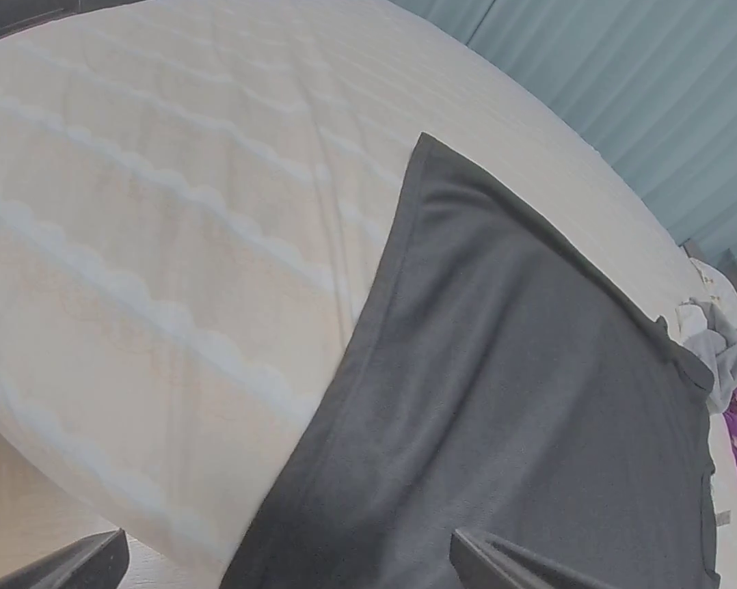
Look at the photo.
(1) in the picture how much farther away the surface at (362, 538) is than the surface at (235, 569)
A. 25 millimetres B. 80 millimetres C. 45 millimetres
Solution: A
(2) Please tell me the depth of the surface at (20, 99) as seen from the camera.
A. 366 millimetres B. 183 millimetres
Solution: B
(3) Let me know the depth of the surface at (22, 172).
A. 77 millimetres B. 153 millimetres
Solution: B
